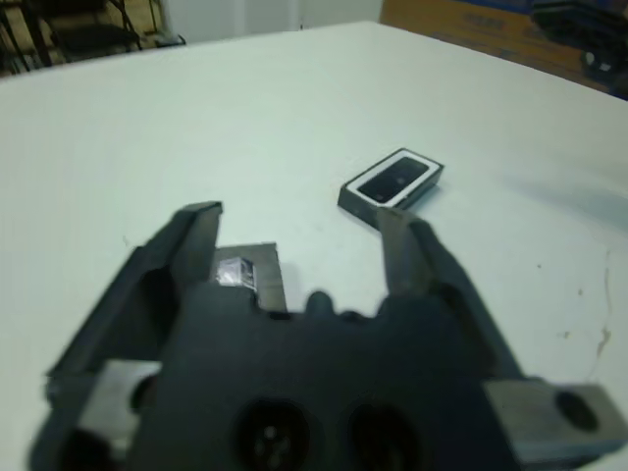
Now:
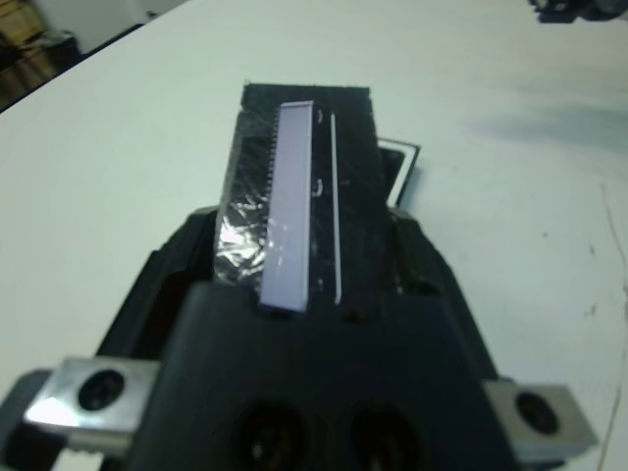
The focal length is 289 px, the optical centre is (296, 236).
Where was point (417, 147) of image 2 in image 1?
[441, 166]
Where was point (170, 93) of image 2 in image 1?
[249, 83]
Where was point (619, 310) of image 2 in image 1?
[593, 345]
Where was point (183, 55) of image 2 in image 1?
[270, 63]
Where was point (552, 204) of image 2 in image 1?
[553, 247]
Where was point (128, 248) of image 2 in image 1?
[170, 167]
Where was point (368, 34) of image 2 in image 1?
[430, 91]
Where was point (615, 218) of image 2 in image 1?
[612, 276]
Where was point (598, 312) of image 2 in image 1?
[570, 339]
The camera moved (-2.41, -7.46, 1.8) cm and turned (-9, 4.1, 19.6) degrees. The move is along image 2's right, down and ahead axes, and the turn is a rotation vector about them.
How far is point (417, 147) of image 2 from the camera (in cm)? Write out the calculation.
Same point in image 1: (441, 166)
Lens distortion: small
Without the rotation = (441, 166) rotated by (9, -4.1, -19.6) degrees = (384, 76)
Shift in y = 76 - 147 = -71 px
Pixels from centre = 76 - 236 = -160 px
Depth = (focal length * move down - pixels from centre * move ahead) / shift = (289 * (-7.46) - (-160) * 1.8) / (-71) = (-2155.94 - (-288)) / (-71) = -1867.94 / (-71) = 26.3 cm
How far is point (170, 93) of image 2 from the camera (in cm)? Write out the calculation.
Same point in image 1: (249, 83)
Lens distortion: small
Without the rotation = (249, 83) rotated by (9, -4.1, -19.6) degrees = (159, 48)
Shift in y = 48 - 93 = -45 px
Pixels from centre = 48 - 236 = -188 px
Depth = (focal length * move down - pixels from centre * move ahead) / shift = (289 * (-7.46) - (-188) * 1.8) / (-45) = (-2155.94 - (-338.4)) / (-45) = -1817.54 / (-45) = 40.4 cm
